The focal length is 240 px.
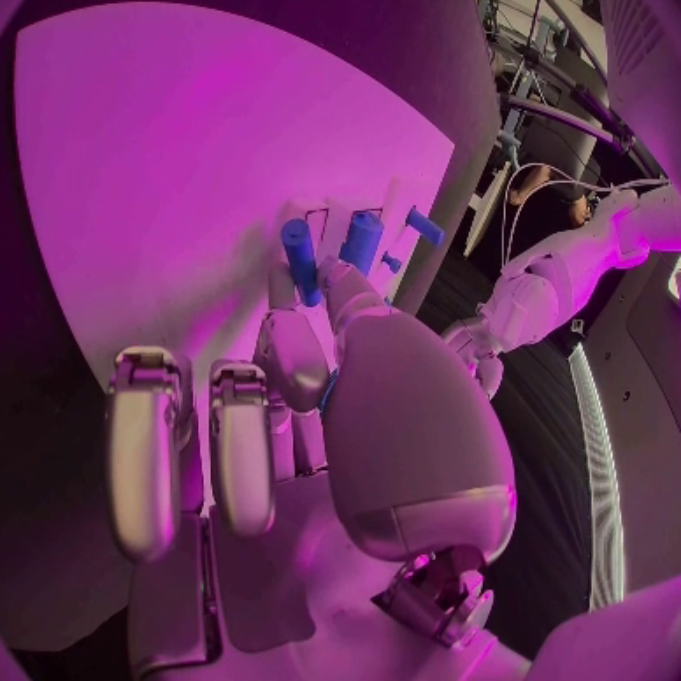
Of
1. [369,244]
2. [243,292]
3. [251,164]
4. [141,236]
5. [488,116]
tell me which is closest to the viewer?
[141,236]

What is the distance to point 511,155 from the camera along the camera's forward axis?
3.172ft

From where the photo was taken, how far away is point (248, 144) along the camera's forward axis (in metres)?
0.083

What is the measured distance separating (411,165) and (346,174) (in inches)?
4.00

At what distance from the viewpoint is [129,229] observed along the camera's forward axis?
6.0cm

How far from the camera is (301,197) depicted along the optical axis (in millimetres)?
123

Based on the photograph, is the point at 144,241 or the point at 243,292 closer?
the point at 144,241

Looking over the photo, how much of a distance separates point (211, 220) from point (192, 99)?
4.2 centimetres

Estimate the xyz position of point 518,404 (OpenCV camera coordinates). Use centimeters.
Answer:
(122.2, 35.4, 133.6)

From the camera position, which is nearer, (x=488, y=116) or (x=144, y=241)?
(x=144, y=241)

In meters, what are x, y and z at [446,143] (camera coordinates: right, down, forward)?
(0.138, -0.201, 0.245)

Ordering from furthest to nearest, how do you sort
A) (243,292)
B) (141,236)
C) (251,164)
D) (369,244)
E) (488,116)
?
(488,116) > (369,244) > (243,292) > (251,164) > (141,236)

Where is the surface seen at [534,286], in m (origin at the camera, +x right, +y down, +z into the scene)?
(0.313, -0.067, 0.303)

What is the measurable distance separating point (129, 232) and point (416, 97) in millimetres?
217

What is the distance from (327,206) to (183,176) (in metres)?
0.079

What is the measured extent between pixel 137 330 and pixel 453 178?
0.453m

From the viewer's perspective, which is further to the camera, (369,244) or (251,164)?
(369,244)

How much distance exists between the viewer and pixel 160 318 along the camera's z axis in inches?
3.50

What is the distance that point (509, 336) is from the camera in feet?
1.097

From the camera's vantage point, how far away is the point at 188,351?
11.2 cm

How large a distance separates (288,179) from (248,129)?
0.109 feet

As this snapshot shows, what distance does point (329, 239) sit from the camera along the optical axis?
0.143 meters

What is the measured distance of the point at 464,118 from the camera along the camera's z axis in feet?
0.825
